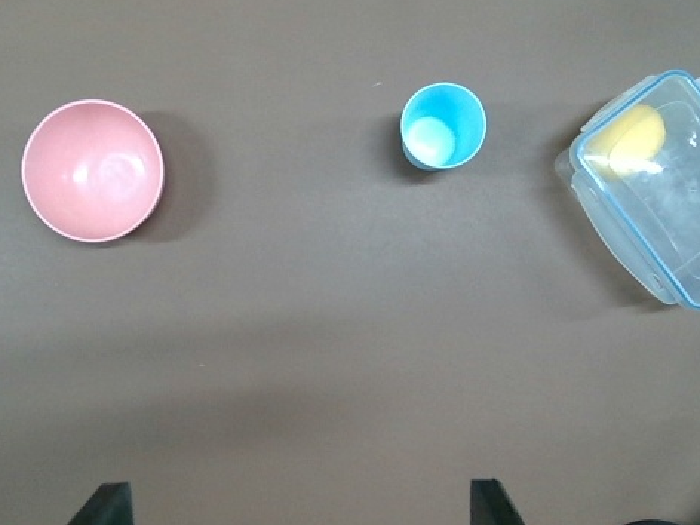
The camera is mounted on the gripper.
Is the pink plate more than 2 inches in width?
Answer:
Yes
